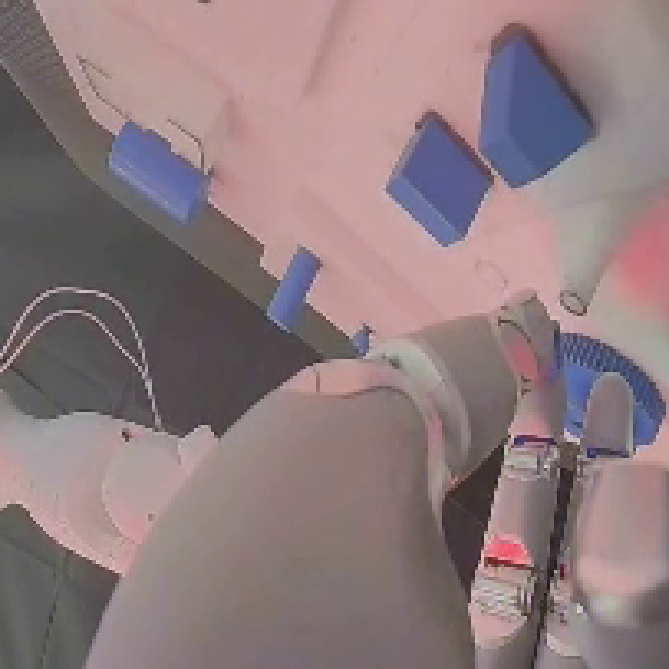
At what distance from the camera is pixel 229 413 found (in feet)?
3.844

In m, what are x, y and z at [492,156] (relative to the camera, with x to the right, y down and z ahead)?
(0.028, -0.028, 0.081)

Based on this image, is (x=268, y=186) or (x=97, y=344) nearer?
(x=268, y=186)

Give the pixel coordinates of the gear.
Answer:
[581,383]

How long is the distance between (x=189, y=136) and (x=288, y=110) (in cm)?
5.0

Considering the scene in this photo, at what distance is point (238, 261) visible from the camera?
0.531 m

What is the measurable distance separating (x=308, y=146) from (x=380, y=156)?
44 mm

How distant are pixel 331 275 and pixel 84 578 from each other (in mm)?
1187

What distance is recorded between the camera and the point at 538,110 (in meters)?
0.077

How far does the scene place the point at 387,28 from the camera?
4.24 inches

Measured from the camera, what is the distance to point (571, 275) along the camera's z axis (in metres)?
0.118

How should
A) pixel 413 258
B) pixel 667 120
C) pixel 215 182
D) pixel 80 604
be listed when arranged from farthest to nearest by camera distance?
pixel 80 604 → pixel 215 182 → pixel 413 258 → pixel 667 120

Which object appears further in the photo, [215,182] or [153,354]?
[153,354]

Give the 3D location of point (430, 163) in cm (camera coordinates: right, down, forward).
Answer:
(2.3, -3.5, 11.1)

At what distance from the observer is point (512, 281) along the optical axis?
0.169m

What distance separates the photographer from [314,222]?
23.4 cm

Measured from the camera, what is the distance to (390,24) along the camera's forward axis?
106 mm

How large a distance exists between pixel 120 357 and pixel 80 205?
32.2 cm
